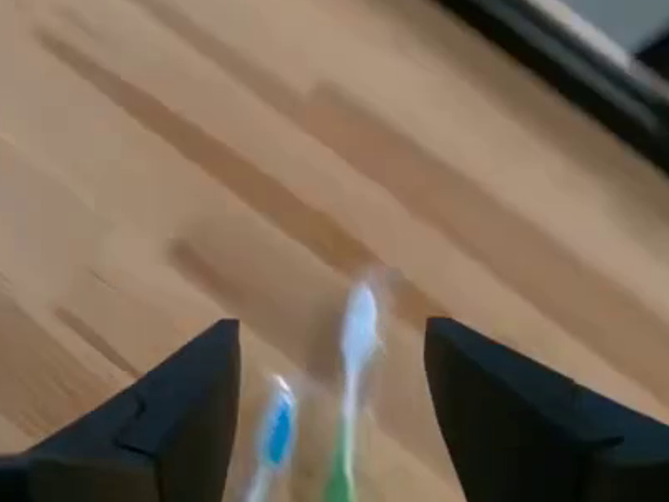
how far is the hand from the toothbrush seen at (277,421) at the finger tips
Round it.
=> 13 centimeters in a straight line.
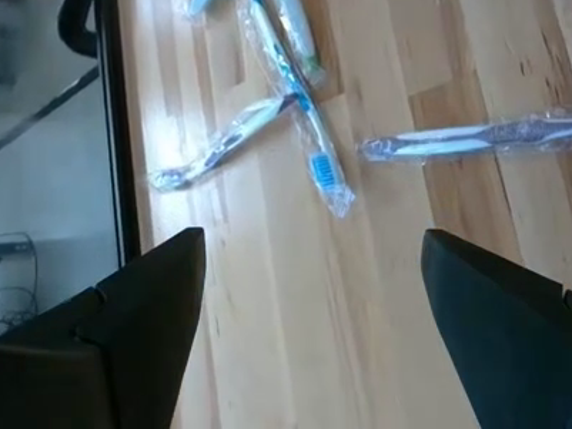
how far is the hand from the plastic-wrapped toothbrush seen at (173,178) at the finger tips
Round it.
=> 35 centimeters in a straight line.
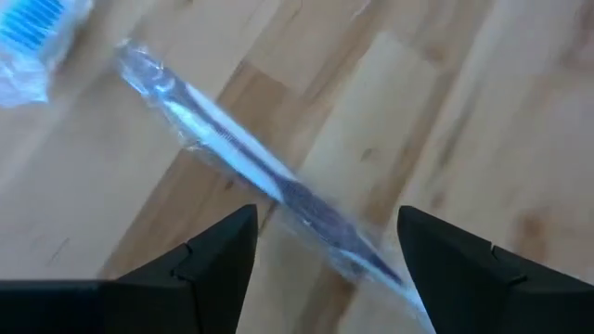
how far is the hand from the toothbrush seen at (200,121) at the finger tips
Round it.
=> 6 centimeters in a straight line.
